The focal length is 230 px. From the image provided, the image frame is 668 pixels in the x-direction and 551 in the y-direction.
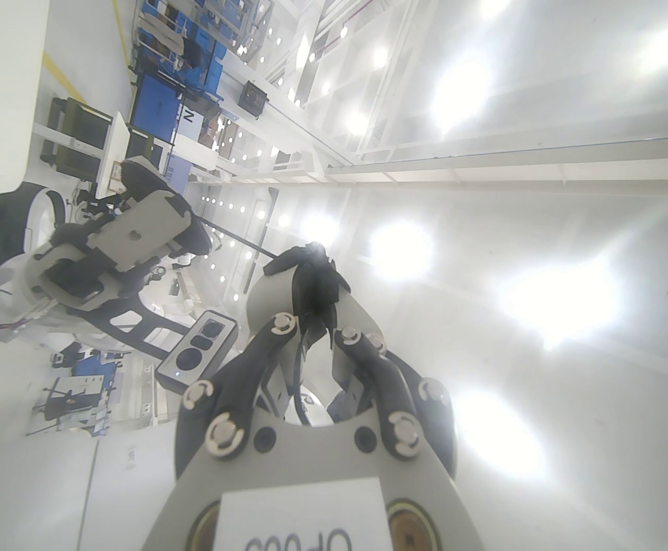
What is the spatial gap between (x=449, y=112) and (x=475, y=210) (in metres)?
1.220

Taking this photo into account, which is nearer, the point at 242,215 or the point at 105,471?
the point at 105,471

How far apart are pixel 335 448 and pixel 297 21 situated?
7.434 m

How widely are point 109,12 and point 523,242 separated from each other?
474.3 cm

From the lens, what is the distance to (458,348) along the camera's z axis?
2.250 meters

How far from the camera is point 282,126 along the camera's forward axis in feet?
11.898

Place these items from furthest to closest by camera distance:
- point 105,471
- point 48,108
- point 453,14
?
point 453,14 > point 48,108 > point 105,471

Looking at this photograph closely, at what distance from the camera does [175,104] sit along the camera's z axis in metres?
3.821

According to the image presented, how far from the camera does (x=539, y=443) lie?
1649 millimetres

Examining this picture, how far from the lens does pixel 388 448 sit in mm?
62

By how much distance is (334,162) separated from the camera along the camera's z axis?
365.4cm

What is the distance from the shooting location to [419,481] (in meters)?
0.057

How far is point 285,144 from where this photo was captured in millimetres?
3807

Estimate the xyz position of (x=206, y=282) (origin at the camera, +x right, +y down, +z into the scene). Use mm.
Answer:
(-3321, 241, 6732)

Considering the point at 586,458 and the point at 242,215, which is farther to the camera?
the point at 242,215

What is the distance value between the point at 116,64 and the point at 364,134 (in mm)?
3446

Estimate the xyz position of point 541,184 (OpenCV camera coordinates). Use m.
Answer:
(1.756, -0.705, 1.852)

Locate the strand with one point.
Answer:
(239, 238)
